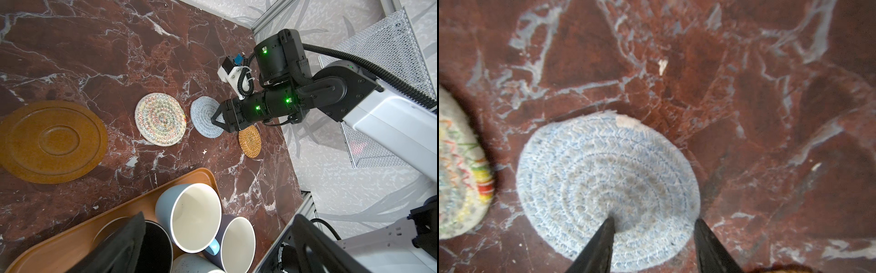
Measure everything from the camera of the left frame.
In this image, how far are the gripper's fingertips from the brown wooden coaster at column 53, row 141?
25.9 cm.
